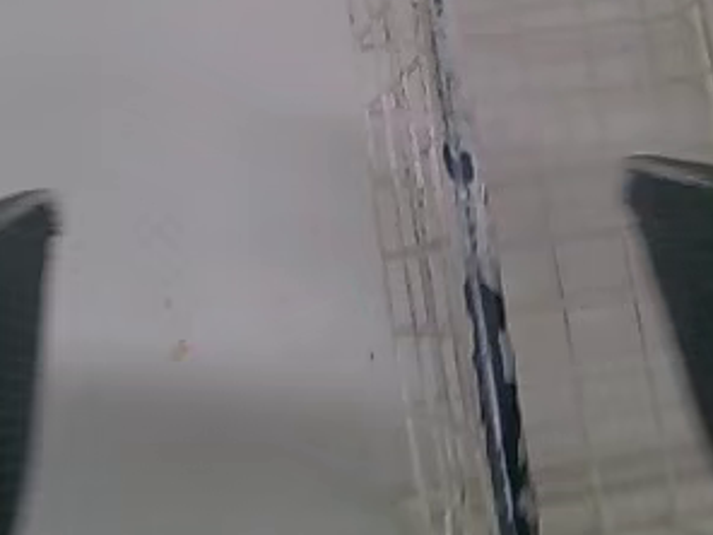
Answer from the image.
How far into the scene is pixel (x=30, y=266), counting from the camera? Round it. Roughly 4 inches from the viewpoint.
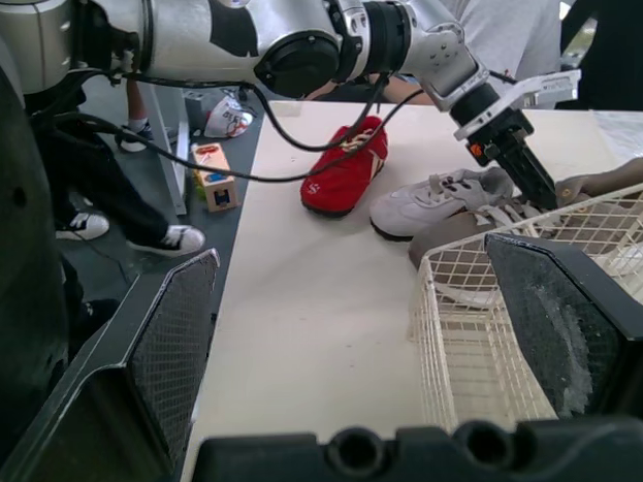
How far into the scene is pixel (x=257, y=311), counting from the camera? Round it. Roughly 15 inches from the viewpoint.
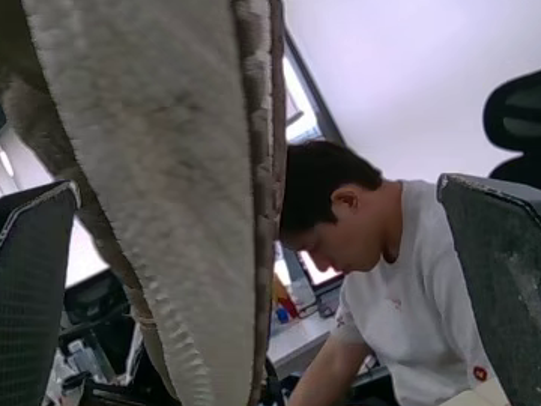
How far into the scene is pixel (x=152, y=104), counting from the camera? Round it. Roughly 3 inches from the viewpoint.
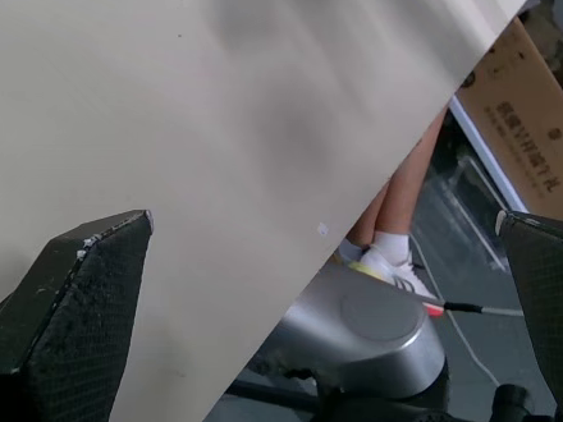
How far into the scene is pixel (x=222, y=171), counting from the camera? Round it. Roughly 6 inches from the viewpoint.
